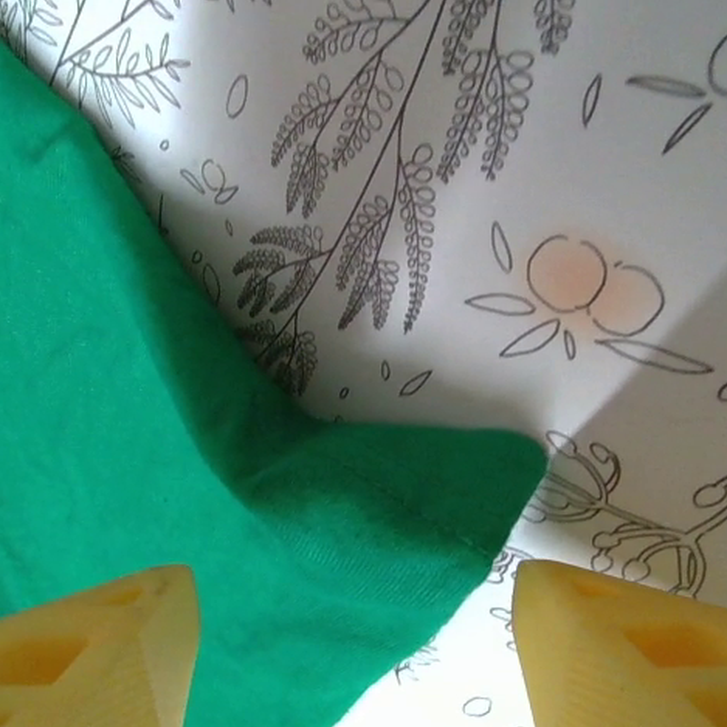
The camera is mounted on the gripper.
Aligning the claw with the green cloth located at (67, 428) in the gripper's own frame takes 95 mm left and 36 mm down.
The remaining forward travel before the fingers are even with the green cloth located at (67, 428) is 106 mm.
